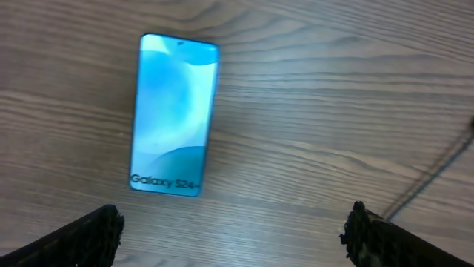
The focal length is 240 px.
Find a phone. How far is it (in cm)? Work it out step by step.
Position in the image: (174, 115)
Endpoints: (167, 193), (180, 39)
Size in pixels = sqrt((180 - 167)^2 + (193 - 39)^2) = 155 px
Real size ≈ 15.6 cm
Depth = focal length * real size / size in pixels = 240 * 15.6 / 155 = 24.2 cm
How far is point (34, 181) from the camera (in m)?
0.25
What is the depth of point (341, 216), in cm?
28.7
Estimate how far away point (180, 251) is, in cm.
28.1
